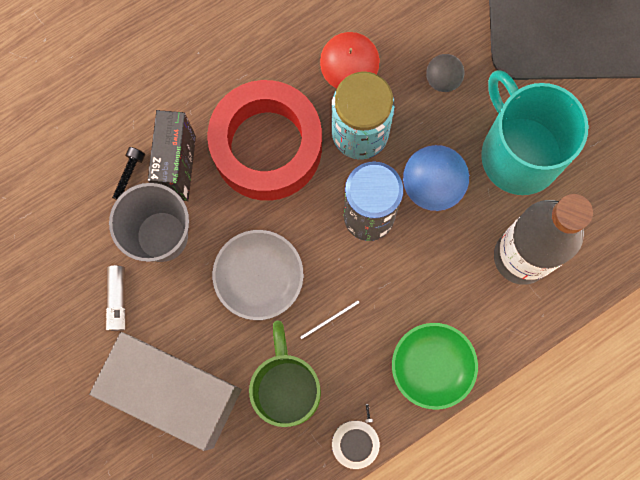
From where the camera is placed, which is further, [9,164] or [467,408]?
[467,408]

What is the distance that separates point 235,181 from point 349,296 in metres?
0.167

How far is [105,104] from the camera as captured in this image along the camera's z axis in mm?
1107

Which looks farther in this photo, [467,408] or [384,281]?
[467,408]

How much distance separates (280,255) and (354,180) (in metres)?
0.156

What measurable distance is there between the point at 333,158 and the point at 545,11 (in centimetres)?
27.7

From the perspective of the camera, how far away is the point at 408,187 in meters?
1.044

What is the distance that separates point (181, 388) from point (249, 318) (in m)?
0.113

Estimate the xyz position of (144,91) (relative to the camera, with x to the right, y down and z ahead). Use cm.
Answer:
(-18.8, -15.9, 111.0)

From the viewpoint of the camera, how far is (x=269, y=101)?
1.065 meters

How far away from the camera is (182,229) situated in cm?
107.9

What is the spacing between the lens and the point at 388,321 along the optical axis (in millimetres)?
1065

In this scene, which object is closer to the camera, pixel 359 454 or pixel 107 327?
pixel 359 454

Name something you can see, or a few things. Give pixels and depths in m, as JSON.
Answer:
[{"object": "box", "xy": [165, 392], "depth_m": 0.973}, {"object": "ball", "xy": [436, 178], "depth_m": 1.023}]

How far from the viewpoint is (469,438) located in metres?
1.681

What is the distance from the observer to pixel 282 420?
3.429 ft

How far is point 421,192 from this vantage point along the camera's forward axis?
1.033 meters

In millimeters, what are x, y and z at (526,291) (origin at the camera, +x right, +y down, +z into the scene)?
(213, 53, 1069)
